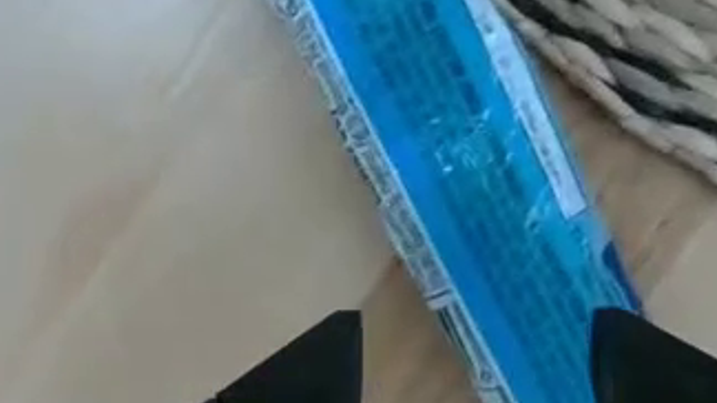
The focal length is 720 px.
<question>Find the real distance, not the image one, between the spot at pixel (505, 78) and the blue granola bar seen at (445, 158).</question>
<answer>0.017 m</answer>
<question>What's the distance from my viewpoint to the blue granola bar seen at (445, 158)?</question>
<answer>0.123 m</answer>
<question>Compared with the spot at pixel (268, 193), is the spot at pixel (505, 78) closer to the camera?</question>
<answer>Yep</answer>
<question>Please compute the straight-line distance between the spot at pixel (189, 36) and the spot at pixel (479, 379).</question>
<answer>0.084 m</answer>
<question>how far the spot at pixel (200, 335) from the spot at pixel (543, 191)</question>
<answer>0.072 m</answer>
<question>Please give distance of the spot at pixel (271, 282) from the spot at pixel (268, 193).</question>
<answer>0.018 m</answer>
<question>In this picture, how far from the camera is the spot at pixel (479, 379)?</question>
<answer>0.130 m</answer>
